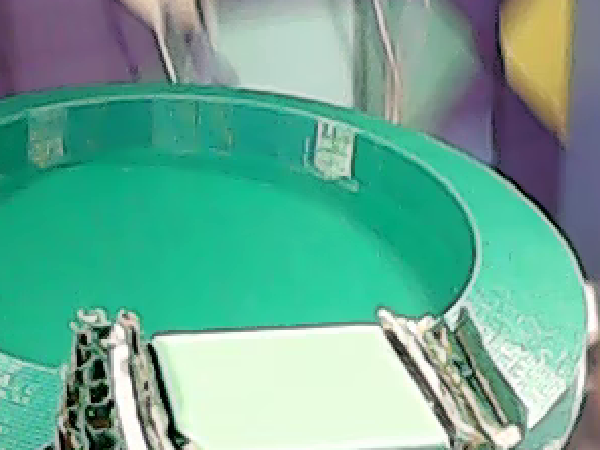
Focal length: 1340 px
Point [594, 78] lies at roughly 45.2 centimeters from the camera.
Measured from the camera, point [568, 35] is 46.0 centimeters away.
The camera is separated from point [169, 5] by 37.6 centimeters.
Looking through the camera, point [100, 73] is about 37.2 centimeters away.
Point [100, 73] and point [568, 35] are 17.5 centimeters apart.
